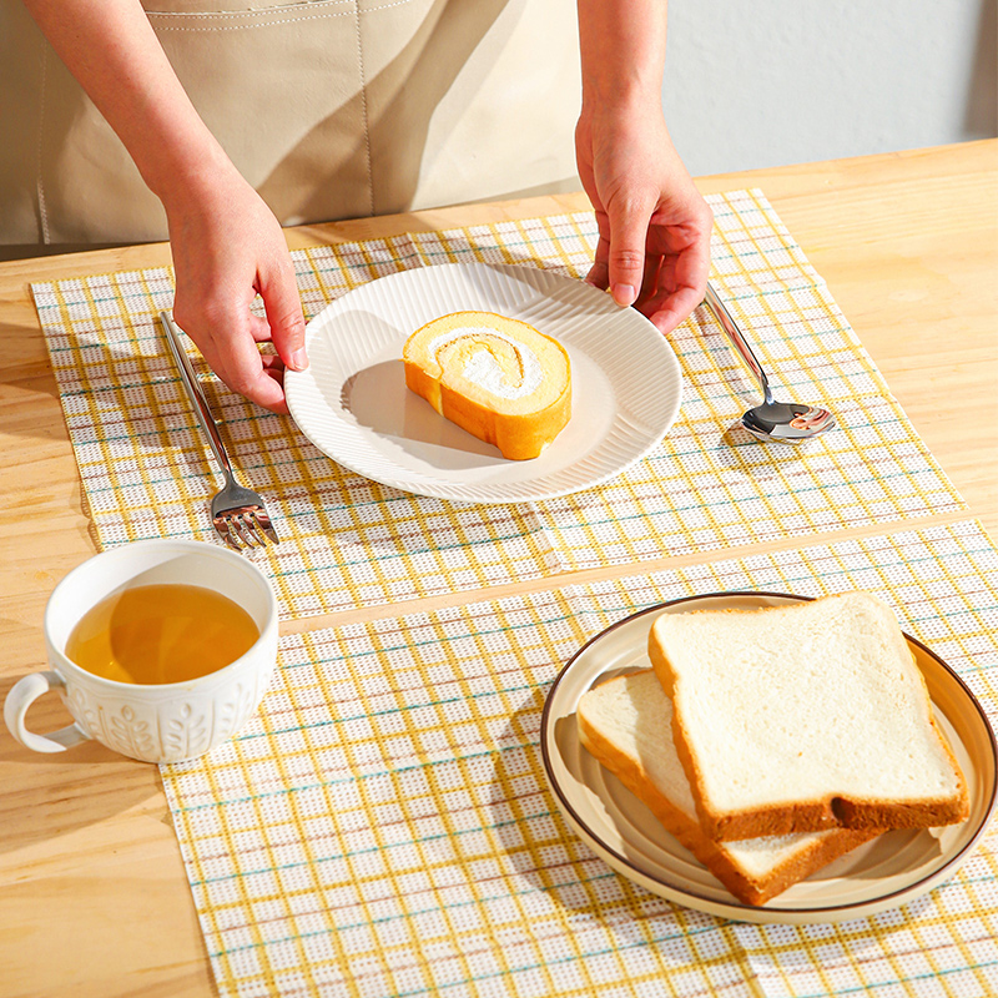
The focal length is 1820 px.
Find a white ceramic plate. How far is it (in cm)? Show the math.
Pixel: (438, 447)
Endpoints: (285, 383), (678, 387)
Apparent size = √((678 - 285)² + (387 - 383)²) = 393 px
True size ≈ 20.2 cm
Distance from the camera = focal length · true size / apparent size = 1820 · 20.2 / 393 = 93.5 cm
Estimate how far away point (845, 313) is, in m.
1.018
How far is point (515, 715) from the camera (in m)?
0.801
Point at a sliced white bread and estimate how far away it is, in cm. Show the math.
Pixel: (804, 720)
Endpoints: (649, 653), (966, 787)
Apparent size = √((966 - 649)² + (787 - 653)²) = 344 px
True size ≈ 14.2 cm
Distance from the camera = focal length · true size / apparent size = 1820 · 14.2 / 344 = 75.1 cm
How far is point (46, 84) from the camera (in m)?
1.108
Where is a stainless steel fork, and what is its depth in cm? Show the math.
Pixel: (232, 499)
Endpoints: (162, 312), (255, 547)
Apparent size = √((255 - 162)² + (547 - 312)²) = 253 px
True size ≈ 12.2 cm
Distance from the camera = focal length · true size / apparent size = 1820 · 12.2 / 253 = 87.8 cm
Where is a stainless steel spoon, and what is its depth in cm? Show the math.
Pixel: (770, 409)
Endpoints: (707, 285), (802, 442)
Apparent size = √((802 - 707)² + (442 - 285)²) = 184 px
True size ≈ 9.4 cm
Distance from the camera = focal length · true size / apparent size = 1820 · 9.4 / 184 = 93.0 cm
